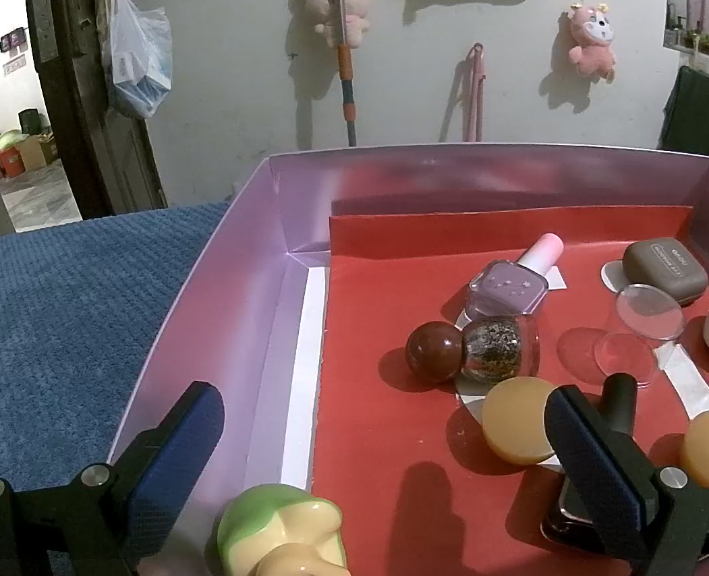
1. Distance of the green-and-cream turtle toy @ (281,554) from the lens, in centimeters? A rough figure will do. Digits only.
9
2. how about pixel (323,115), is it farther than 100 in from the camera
No
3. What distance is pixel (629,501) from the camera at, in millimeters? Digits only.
59
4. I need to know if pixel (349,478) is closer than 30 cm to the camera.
Yes
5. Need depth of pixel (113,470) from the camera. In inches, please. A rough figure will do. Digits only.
3
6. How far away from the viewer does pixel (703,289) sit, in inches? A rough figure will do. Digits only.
7
